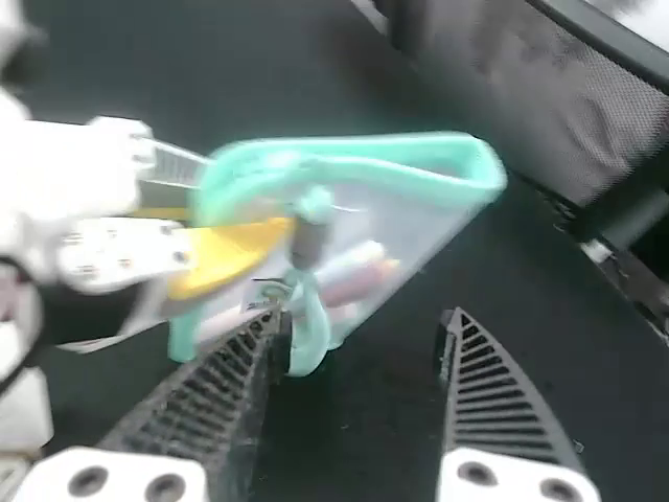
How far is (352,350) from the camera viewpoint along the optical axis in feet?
1.188

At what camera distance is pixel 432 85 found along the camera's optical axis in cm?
56.0

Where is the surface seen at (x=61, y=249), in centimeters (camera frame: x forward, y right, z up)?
(12.1, -6.8, -0.1)

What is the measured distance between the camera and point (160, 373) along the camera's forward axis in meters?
0.320

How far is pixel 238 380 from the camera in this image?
0.100 m

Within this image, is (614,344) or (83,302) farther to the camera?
(614,344)

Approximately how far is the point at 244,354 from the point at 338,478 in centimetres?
24.3

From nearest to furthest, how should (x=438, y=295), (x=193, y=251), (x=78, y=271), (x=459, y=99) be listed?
(x=78, y=271), (x=193, y=251), (x=438, y=295), (x=459, y=99)

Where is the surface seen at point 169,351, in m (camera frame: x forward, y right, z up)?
(0.328, -0.109, -0.074)

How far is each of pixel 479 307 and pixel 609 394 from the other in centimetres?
12.7

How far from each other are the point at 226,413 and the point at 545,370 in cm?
36.9

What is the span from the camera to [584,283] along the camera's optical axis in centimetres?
45.4

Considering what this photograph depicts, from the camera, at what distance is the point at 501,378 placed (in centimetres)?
9.9

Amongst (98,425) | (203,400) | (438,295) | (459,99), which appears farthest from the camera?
(459,99)

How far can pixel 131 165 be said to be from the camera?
15.7 cm

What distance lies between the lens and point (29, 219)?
0.120 meters

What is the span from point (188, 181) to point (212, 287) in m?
0.048

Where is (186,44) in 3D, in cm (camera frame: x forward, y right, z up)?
(49.6, -14.7, 20.8)

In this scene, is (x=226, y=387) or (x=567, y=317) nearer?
(x=226, y=387)

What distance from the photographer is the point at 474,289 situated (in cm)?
42.1

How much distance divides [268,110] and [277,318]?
1.260 ft

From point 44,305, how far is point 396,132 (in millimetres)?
430

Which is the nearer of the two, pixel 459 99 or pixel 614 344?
pixel 614 344
